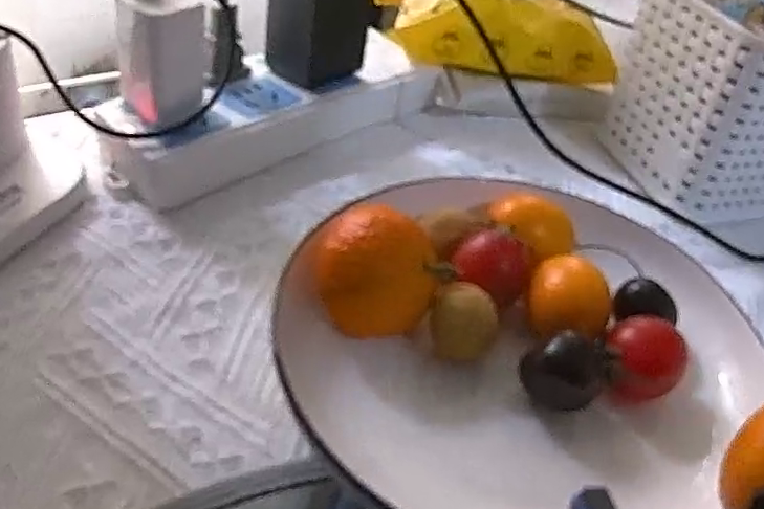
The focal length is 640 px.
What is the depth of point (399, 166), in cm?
31.1
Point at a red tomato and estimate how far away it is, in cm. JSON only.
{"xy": [649, 353], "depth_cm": 21.0}
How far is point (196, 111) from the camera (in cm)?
26.2
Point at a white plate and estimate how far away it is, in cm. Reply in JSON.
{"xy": [451, 447], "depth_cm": 19.9}
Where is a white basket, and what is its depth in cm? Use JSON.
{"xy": [719, 112], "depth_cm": 28.3}
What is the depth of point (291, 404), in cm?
16.4
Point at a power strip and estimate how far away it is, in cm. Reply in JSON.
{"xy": [264, 122], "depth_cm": 27.5}
